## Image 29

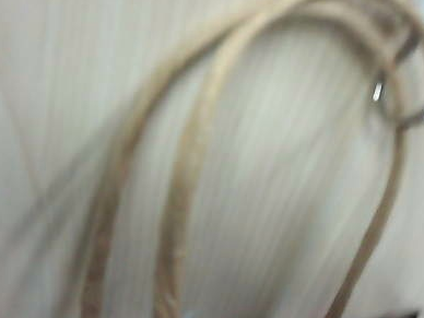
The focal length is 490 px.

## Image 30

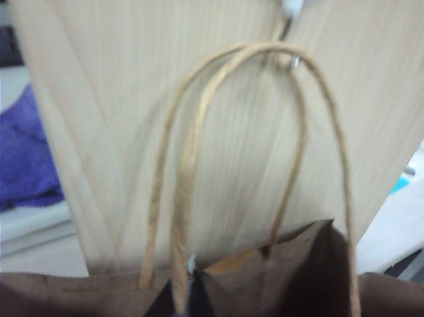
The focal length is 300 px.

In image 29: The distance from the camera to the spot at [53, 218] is 3.5 inches.
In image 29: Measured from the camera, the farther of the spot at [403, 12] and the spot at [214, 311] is the spot at [214, 311].
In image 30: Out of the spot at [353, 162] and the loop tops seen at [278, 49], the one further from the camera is the spot at [353, 162].
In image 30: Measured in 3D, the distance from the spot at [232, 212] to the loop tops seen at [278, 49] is 3.4 inches.
